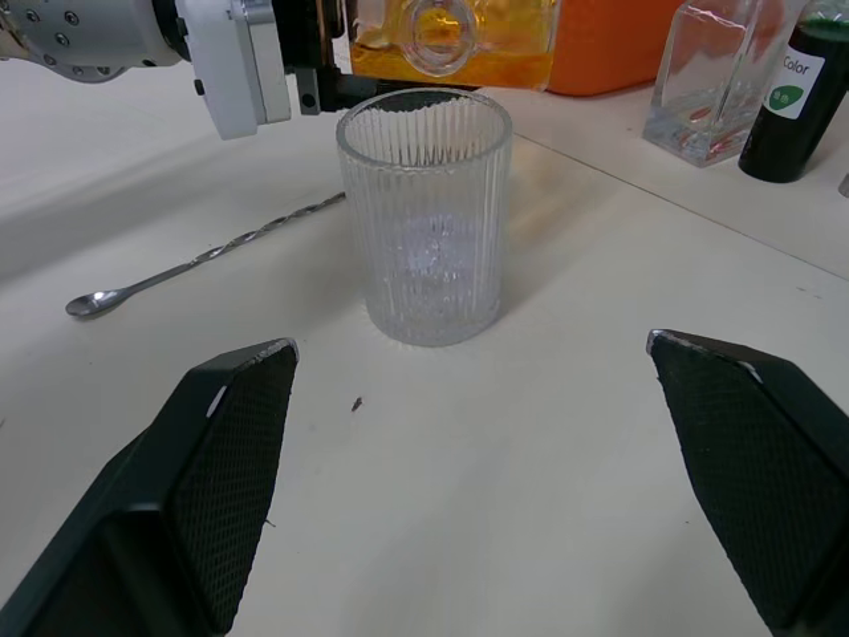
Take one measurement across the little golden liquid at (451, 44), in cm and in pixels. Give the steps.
True span ~ 8.1 cm
Edge pixels: (352, 44), (552, 44)
Span in pixels = 552 - 352 = 200 px
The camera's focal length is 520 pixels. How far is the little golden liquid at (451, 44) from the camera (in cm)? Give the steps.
Distance from the camera = focal length * true span / span in pixels = 520 * 8.1 / 200 = 21.1 cm
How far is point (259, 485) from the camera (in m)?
0.080
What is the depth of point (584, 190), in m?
0.326
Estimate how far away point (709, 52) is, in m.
0.307
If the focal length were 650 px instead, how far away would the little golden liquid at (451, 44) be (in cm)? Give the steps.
Distance from the camera = focal length * true span / span in pixels = 650 * 8.1 / 200 = 26.3 cm
